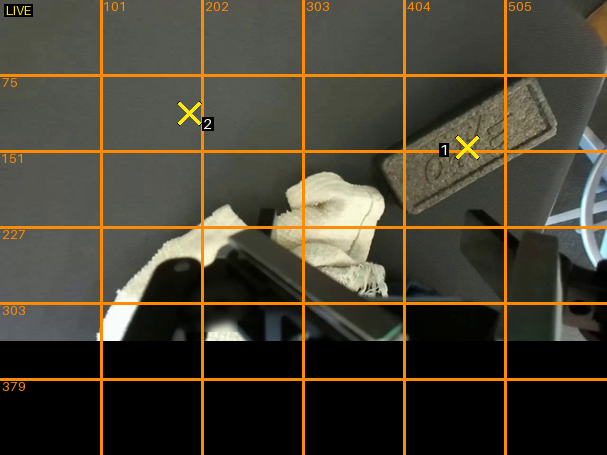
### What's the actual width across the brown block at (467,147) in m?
0.050 meters

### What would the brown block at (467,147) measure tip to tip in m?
0.130 meters

